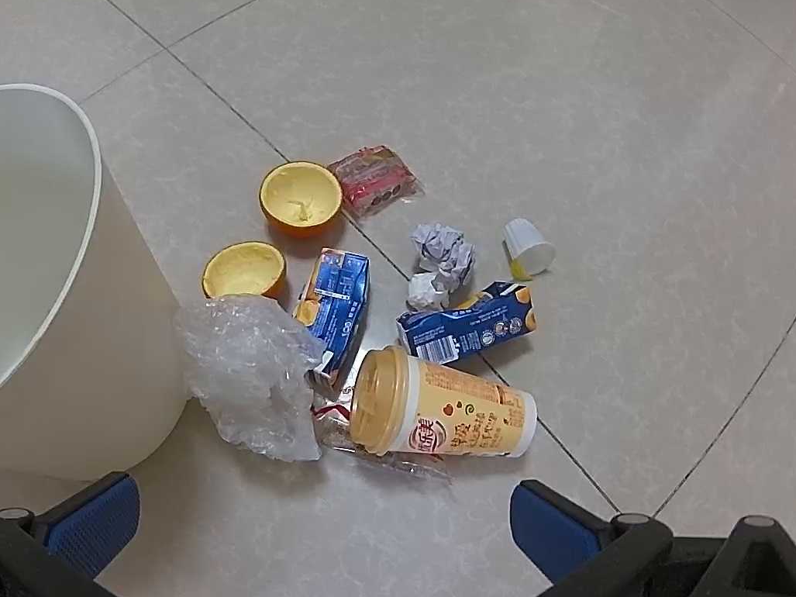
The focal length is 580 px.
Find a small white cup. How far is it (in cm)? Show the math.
Location: (528, 247)
Edge pixels: (522, 218), (536, 278)
Size in pixels = √((536 − 522)² + (278 − 218)²) = 62 px
Physical size ≈ 5.6 cm
Depth = focal length × physical size / size in pixels = 580 × 5.6 / 62 = 52.4 cm
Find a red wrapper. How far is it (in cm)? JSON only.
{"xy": [373, 176], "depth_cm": 53.7}
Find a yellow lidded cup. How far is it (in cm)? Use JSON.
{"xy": [446, 413], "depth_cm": 39.8}
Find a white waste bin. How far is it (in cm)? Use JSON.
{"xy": [113, 359], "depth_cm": 31.4}
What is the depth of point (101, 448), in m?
0.377
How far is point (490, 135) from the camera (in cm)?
57.7
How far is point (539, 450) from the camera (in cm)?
45.7
